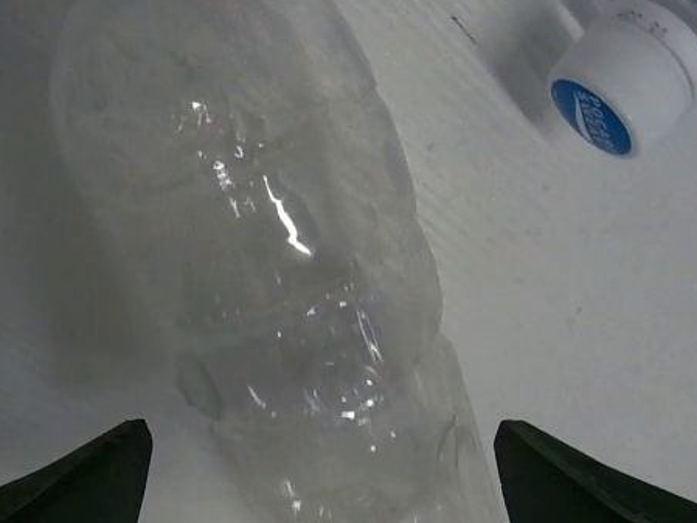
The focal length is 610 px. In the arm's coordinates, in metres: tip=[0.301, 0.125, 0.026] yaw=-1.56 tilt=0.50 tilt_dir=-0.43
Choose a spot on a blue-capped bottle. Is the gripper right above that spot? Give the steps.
Blue-capped bottle: at (679, 25)
Going straight down, the gripper lands at: (294, 378)
Offset right in the picture ≈ 0.083 m
Offset up in the picture ≈ 0.091 m
Picture right, in the arm's axes = (cos(yaw), sin(yaw)) = (cos(-1.56), sin(-1.56)) = (0.011, -1.000)
Picture up, in the arm's axes = (-sin(yaw), cos(yaw)) = (1.000, 0.011)
Move = offset right × picture right + offset up × picture up = 0.083 × (0.011, -1.000) + 0.091 × (1.000, 0.011) = (0.092, -0.082) m
New position = tip + move = (0.301, 0.125) + (0.092, -0.082) = (0.393, 0.043) m
Length of the move = √(0.092² + (-0.082)²) = 0.123 m
Lined up (within 0.02 m)? 0.123 ≥ 0.02, so no
